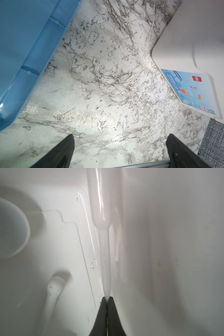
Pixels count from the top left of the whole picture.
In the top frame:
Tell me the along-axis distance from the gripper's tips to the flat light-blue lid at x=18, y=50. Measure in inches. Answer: approx. 2.7 in
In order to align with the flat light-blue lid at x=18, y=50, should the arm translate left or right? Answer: left
